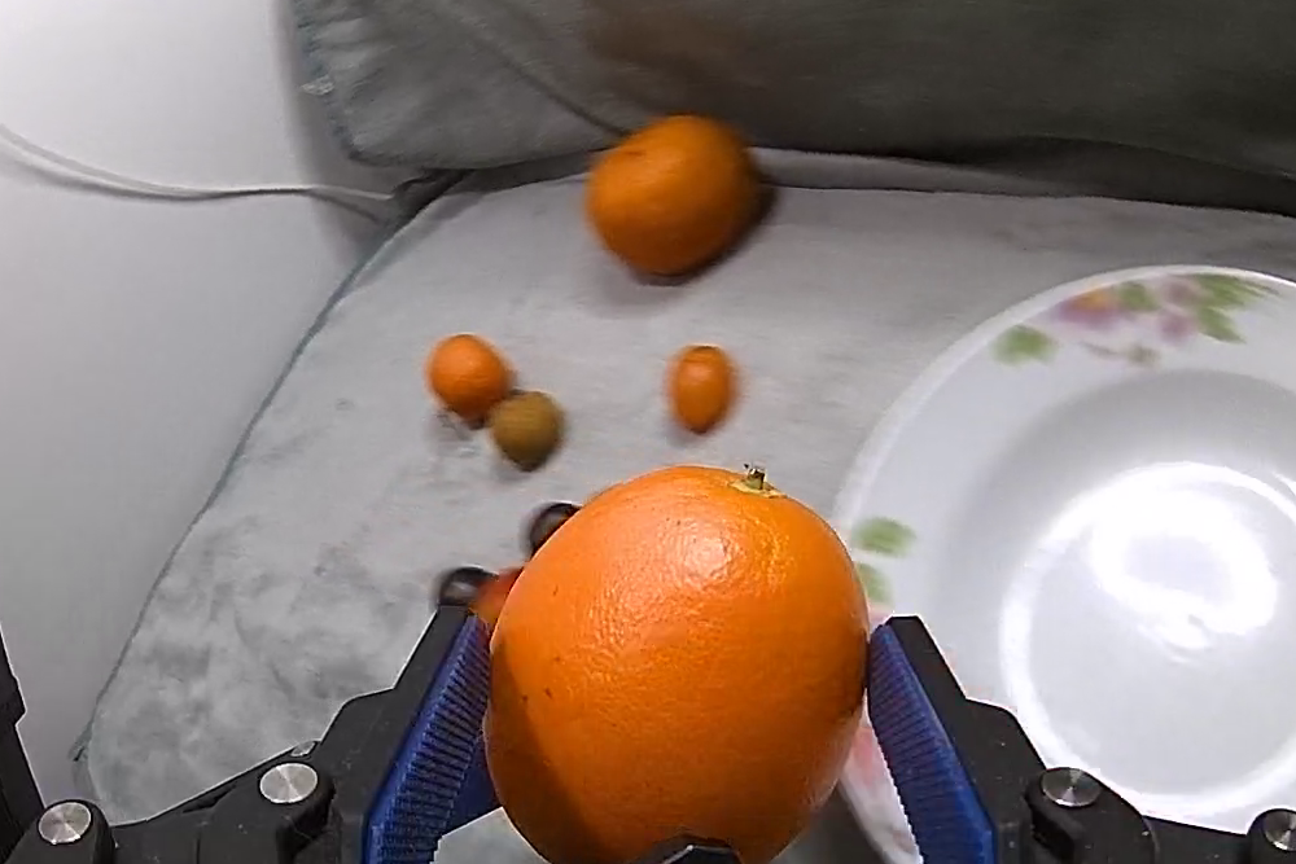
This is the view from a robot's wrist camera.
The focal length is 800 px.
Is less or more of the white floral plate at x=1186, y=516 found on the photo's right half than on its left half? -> More.
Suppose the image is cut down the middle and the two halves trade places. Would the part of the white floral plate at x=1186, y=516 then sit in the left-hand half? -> Yes.
